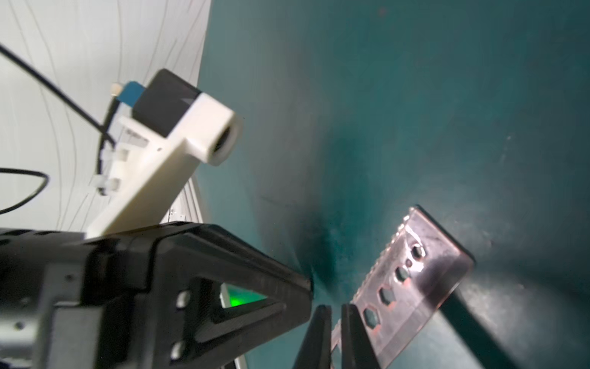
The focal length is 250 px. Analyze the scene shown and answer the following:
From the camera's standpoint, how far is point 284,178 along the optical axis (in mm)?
201

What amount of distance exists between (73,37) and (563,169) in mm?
487

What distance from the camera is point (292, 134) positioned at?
0.19 m

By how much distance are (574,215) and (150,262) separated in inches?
6.02

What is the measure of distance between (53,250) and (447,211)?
15.3cm

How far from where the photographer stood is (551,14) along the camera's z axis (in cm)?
7.0

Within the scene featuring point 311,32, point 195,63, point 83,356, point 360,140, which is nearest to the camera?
point 83,356

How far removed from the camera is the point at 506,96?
0.08m

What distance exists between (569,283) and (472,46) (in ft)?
0.27

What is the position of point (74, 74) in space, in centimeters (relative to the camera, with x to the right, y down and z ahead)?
(-29.5, -14.0, 38.2)

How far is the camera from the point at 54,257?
0.10 m

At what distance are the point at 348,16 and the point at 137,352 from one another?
184 millimetres

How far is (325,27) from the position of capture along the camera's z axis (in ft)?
0.54

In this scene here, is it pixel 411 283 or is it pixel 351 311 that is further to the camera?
pixel 411 283

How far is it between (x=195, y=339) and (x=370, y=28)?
168mm

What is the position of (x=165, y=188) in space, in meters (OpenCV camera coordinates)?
(-0.065, 0.002, 0.141)

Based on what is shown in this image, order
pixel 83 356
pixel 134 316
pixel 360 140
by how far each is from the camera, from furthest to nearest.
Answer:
1. pixel 360 140
2. pixel 134 316
3. pixel 83 356

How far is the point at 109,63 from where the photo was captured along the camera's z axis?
383 mm

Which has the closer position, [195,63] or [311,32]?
[311,32]

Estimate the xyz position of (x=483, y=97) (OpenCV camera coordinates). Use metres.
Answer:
(0.071, -0.030, 0.086)

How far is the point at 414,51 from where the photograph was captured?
0.360ft

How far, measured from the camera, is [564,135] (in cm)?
6.8

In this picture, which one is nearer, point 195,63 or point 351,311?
point 351,311
